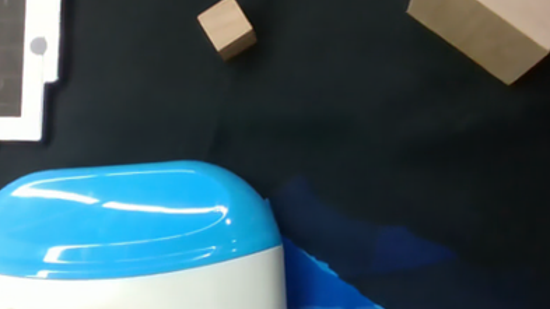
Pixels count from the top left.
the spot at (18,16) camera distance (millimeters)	331
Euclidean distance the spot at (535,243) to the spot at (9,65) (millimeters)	275
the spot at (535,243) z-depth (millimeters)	295
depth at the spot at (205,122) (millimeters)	317
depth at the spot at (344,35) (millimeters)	314
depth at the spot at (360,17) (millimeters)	315
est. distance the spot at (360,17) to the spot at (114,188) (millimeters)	145
